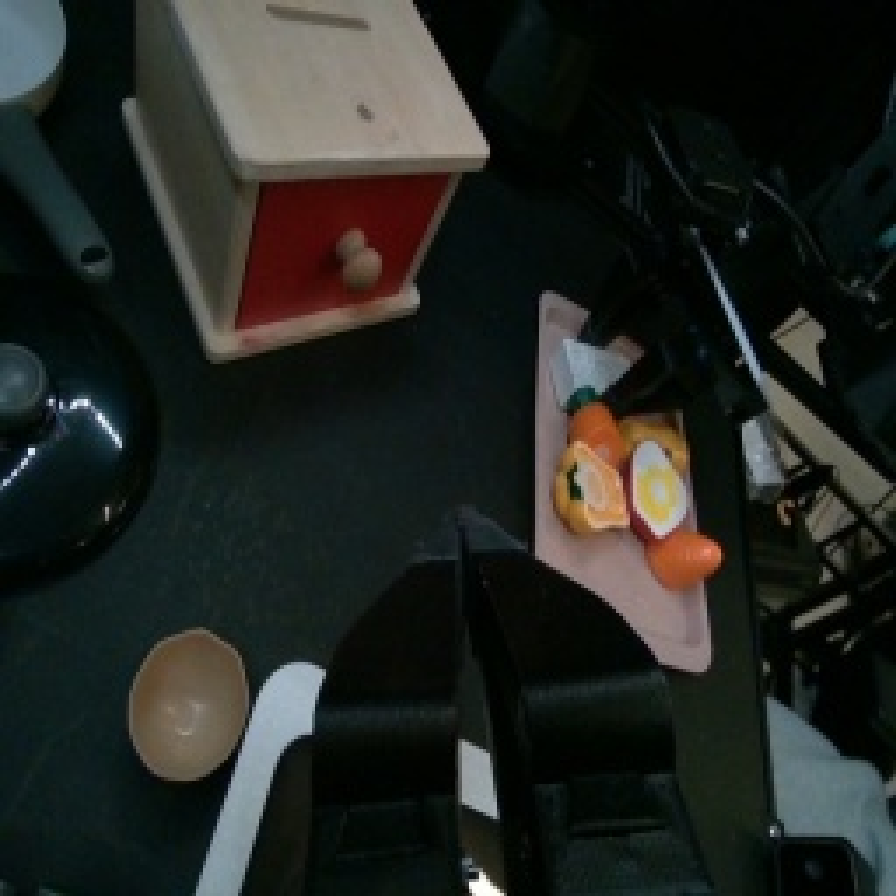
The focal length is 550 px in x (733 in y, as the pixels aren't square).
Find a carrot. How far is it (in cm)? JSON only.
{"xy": [680, 561], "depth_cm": 37.6}
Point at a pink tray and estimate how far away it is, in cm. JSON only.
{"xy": [607, 565], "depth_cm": 36.6}
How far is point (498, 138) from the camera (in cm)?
48.7
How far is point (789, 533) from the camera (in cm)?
80.9
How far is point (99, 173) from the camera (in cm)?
30.1
